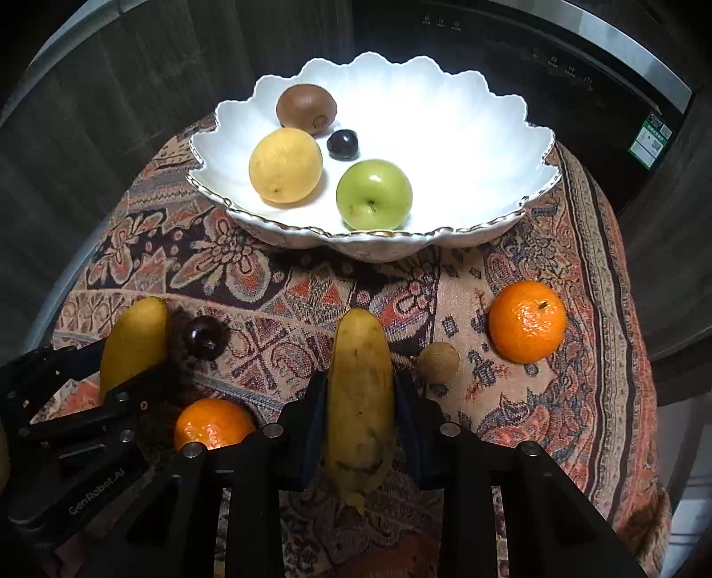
distance camera to the green apple at pixel (374, 193) (millimetres)	148
the small brown fruit at pixel (438, 362) width (millimetres)	23
range to the lemon at pixel (285, 161) (millimetres)	157
